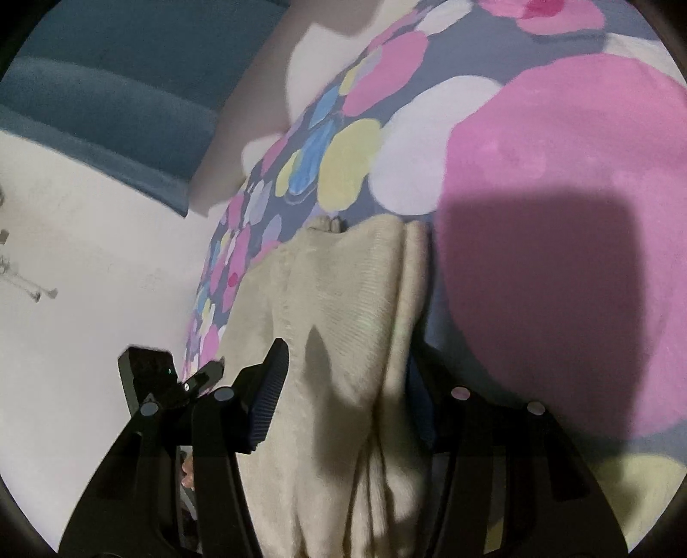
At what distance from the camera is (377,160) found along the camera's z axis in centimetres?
18.1

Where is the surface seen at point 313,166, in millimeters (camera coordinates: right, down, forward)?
(-35, -129, 288)

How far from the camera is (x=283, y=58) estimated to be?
1.238 feet

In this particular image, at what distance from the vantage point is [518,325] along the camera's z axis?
7.5 cm

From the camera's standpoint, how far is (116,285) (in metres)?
0.903

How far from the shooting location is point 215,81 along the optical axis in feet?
1.069

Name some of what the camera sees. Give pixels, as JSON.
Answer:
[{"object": "white wall", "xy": [86, 257]}]

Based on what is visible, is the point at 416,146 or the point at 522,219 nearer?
the point at 522,219

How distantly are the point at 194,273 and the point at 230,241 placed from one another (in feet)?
2.186

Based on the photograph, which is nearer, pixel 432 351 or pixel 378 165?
pixel 432 351

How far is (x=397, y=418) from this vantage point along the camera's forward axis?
0.091m

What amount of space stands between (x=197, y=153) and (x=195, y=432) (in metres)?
0.588

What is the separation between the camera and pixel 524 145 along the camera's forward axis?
0.084 m

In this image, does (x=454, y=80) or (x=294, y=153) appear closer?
(x=454, y=80)

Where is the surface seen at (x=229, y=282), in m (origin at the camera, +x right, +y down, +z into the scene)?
(-0.216, 0.009, 0.471)

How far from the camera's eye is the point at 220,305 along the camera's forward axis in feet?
1.590

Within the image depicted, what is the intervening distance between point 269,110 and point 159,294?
3.333ft

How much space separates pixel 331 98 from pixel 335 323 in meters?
0.369
